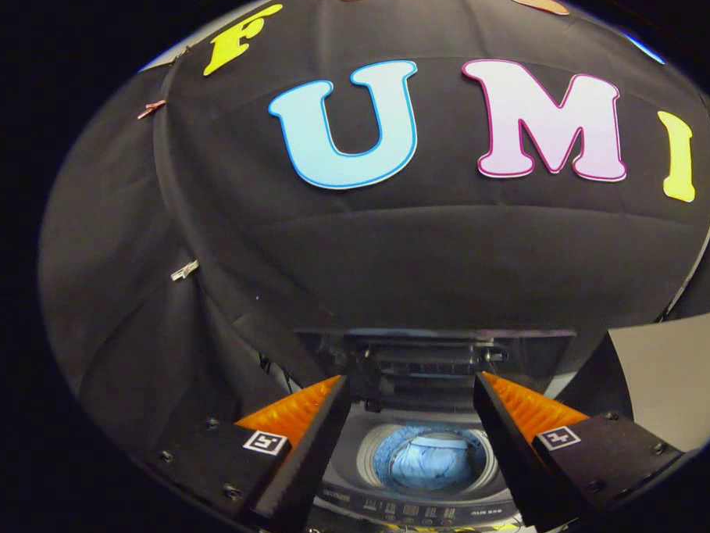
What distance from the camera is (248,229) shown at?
691 millimetres

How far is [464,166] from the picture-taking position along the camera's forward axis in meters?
0.436

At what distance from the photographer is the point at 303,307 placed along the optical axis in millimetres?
811

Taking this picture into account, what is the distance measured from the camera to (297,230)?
64.2 cm

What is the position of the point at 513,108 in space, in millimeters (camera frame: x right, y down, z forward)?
(270, -358, 325)

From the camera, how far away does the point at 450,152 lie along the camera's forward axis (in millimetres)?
429

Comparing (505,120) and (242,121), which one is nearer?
(505,120)

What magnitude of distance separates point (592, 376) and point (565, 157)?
46.8cm

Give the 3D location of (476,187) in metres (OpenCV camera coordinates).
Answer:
(0.235, -0.188, 0.450)

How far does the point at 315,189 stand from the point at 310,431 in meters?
0.558

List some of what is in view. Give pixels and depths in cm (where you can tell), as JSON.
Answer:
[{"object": "booth wall", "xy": [406, 261], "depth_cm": 59.6}, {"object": "flat grey panel", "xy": [688, 370]}, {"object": "open washing machine", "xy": [422, 488]}]

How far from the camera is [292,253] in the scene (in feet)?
2.262

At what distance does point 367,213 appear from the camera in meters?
0.559

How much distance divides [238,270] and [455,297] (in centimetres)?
68.7

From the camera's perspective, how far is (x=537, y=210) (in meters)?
0.424

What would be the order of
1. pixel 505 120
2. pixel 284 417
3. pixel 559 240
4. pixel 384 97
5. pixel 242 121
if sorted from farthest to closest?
pixel 242 121 → pixel 559 240 → pixel 384 97 → pixel 505 120 → pixel 284 417

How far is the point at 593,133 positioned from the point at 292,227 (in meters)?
0.746

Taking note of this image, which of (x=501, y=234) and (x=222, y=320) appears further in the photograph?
(x=222, y=320)
